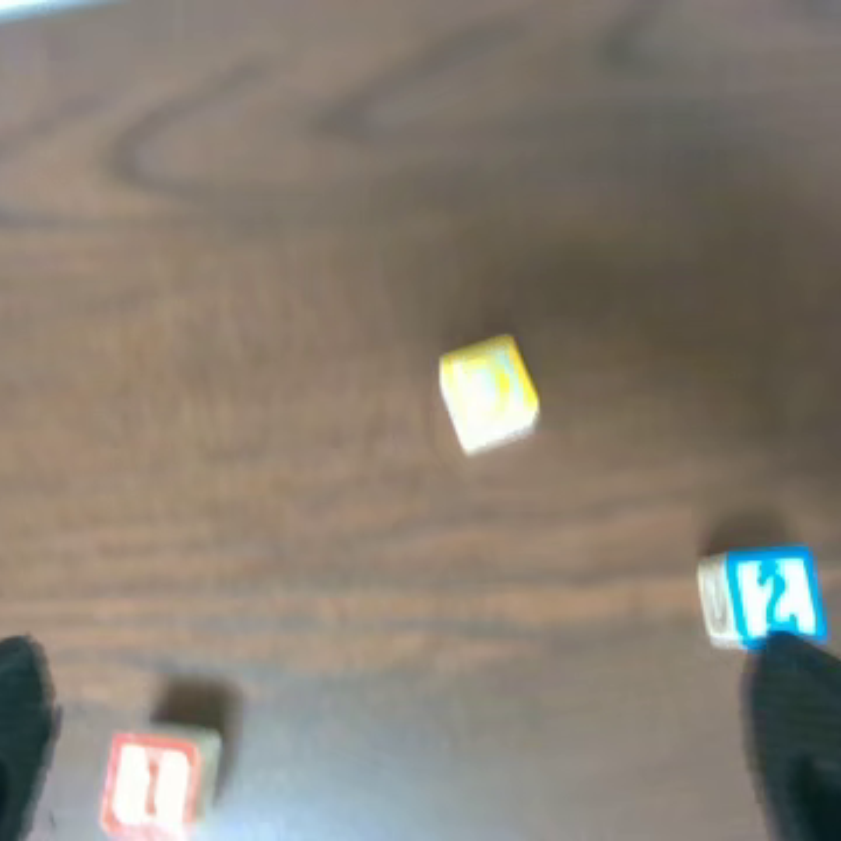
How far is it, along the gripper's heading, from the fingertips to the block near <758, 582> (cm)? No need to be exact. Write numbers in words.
Fourteen centimetres
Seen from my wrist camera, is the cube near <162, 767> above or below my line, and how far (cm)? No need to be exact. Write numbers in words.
Fourteen centimetres down
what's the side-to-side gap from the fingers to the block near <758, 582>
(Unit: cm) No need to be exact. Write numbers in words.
Thirteen centimetres to the right
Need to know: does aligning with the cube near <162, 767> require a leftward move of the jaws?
Yep
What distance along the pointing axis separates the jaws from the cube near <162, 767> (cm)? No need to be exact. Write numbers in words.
Eleven centimetres
